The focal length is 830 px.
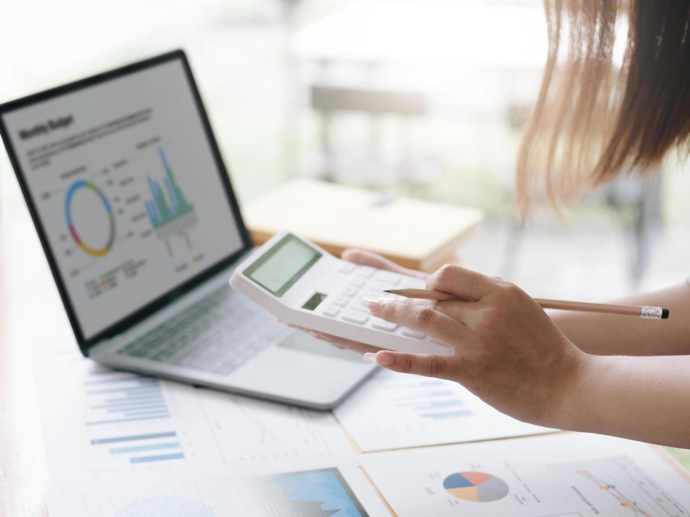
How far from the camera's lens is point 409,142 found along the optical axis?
3.62 metres

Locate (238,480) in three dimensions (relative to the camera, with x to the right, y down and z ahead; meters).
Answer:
(-0.09, 0.19, 0.71)

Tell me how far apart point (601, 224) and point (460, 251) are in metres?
0.72

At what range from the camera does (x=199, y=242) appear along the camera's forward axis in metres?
1.09

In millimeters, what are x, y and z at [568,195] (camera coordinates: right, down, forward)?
(260, -73, 960)

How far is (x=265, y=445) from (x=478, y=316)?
0.79 ft

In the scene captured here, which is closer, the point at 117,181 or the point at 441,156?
the point at 117,181

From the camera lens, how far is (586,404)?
25.5 inches

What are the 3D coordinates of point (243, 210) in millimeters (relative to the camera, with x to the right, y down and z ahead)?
(-162, -76, 1317)

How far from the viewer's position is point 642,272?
278 centimetres

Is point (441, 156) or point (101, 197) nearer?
point (101, 197)

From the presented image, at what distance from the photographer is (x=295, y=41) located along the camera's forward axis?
2991mm

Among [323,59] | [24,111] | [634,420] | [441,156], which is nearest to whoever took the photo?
[634,420]

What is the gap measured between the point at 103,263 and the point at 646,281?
7.79 ft

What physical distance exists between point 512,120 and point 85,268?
1.57 metres

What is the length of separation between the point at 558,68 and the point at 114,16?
3024 millimetres

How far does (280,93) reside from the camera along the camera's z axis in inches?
155

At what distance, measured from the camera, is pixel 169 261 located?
1.04 m

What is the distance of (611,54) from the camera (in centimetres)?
82

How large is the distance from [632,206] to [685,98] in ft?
6.93

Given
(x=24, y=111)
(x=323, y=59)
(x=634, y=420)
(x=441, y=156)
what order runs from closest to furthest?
1. (x=634, y=420)
2. (x=24, y=111)
3. (x=323, y=59)
4. (x=441, y=156)

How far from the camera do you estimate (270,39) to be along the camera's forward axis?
12.6 ft

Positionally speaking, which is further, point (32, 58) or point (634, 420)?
point (32, 58)
